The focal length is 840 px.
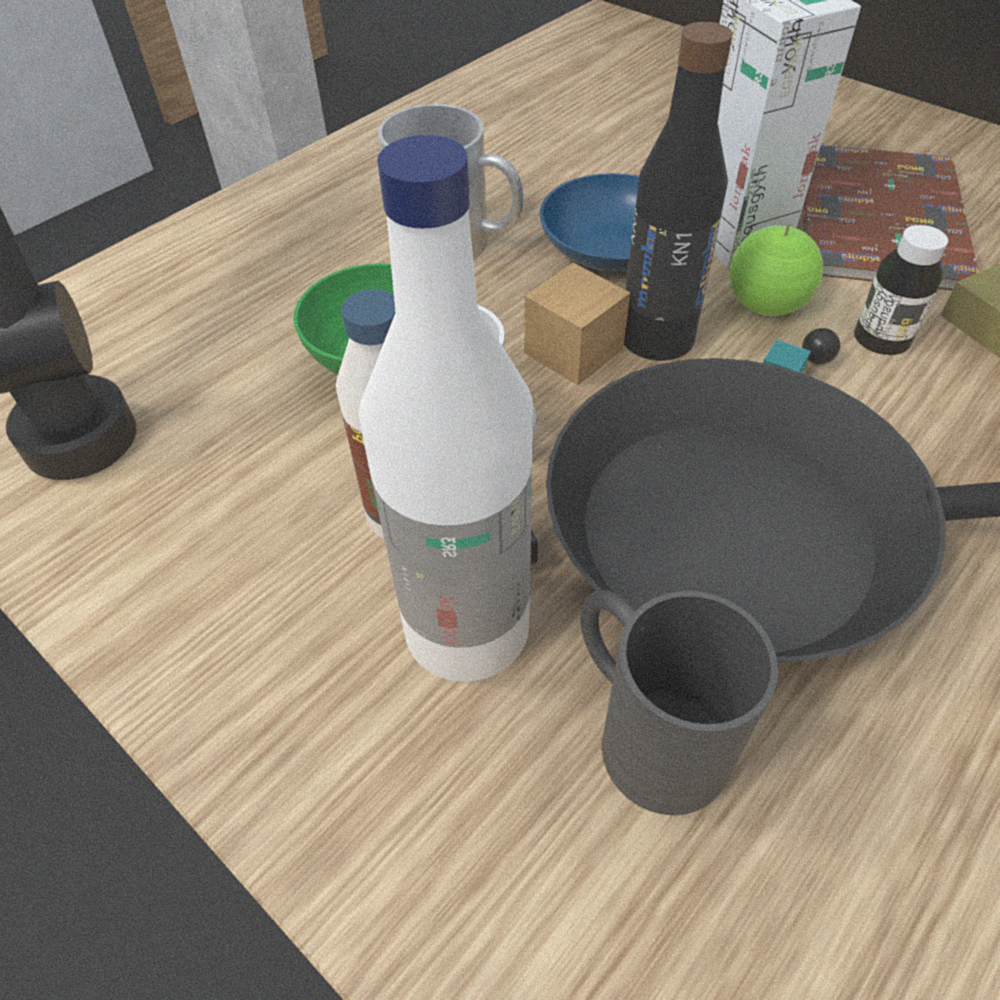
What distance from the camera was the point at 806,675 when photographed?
48.5 cm

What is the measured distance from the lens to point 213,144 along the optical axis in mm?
1703

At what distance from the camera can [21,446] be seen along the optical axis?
56.7cm

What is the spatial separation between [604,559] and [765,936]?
0.226 meters

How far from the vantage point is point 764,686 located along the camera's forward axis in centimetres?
37.9

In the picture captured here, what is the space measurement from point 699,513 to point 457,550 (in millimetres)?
230

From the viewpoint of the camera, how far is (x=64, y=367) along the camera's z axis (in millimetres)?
531

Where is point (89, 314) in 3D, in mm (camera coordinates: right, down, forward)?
(-347, -157, 708)

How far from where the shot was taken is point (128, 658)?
50.0cm

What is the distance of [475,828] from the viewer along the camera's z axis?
43.4 cm

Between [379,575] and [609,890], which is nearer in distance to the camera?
[609,890]

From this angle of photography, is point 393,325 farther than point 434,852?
No

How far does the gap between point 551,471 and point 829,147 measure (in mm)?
542

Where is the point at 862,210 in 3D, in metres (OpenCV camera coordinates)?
(0.331, -0.265, 0.764)

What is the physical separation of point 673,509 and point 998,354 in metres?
0.312

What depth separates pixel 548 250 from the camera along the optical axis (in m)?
0.754

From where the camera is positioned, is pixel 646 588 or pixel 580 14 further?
pixel 580 14
